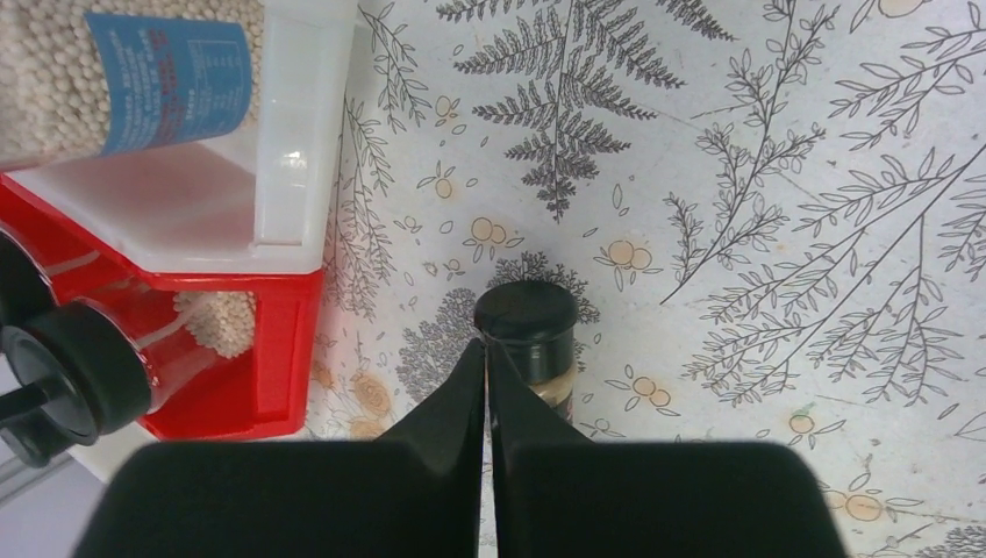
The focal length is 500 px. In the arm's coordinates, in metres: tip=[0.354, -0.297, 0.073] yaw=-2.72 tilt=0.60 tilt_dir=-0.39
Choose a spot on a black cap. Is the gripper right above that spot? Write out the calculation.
Black cap: pixel (524, 316)
Where the gripper would land: (562, 264)
Offset right in the picture ≈ -0.002 m
Offset up in the picture ≈ -0.008 m
Picture right, in the arm's axes = (cos(yaw), sin(yaw)) = (cos(-2.72), sin(-2.72)) = (-0.912, -0.409)
Picture up, in the arm's axes = (-sin(yaw), cos(yaw)) = (0.409, -0.912)
Move = offset right · picture right + offset up · picture up = -0.002 · (-0.912, -0.409) + (-0.008) · (0.409, -0.912) = (-0.001, 0.008) m
Target = tip + move = (0.354, -0.297) + (-0.001, 0.008) = (0.353, -0.289) m
Distance to move = √((-0.001)² + 0.008²) = 0.008 m
Lined up (within 0.02 m)? 0.008 < 0.02, so yes
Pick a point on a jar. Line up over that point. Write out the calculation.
Jar: pixel (104, 355)
Where the gripper would land: (562, 264)
Offset right in the picture ≈ -0.170 m
Offset up in the picture ≈ -0.038 m
Picture right, in the arm's axes = (cos(yaw), sin(yaw)) = (cos(-2.72), sin(-2.72)) = (-0.912, -0.409)
Picture up, in the arm's axes = (-sin(yaw), cos(yaw)) = (0.409, -0.912)
Move = offset right · picture right + offset up · picture up = -0.170 · (-0.912, -0.409) + (-0.038) · (0.409, -0.912) = (0.139, 0.104) m
Target = tip + move = (0.354, -0.297) + (0.139, 0.104) = (0.493, -0.193) m
Distance to move = √(0.139² + 0.104²) = 0.174 m
Lined up before the move (within 0.02 m)? 0.174 ≥ 0.02, so no
